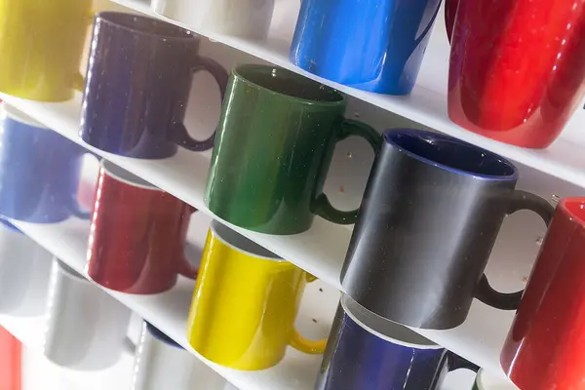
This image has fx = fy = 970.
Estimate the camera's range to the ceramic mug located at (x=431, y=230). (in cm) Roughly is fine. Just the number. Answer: 55
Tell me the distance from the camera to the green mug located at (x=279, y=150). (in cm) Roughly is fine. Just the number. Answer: 61
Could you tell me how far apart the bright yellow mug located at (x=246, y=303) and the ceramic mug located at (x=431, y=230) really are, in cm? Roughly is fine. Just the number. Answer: 16
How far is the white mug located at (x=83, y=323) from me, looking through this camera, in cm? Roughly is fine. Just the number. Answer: 79
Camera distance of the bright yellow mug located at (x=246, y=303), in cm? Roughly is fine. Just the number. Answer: 66
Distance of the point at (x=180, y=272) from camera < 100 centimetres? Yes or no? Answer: Yes
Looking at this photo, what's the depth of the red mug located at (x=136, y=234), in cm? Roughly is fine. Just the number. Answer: 72
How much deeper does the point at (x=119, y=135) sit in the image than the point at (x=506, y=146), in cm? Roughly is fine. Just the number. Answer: 15
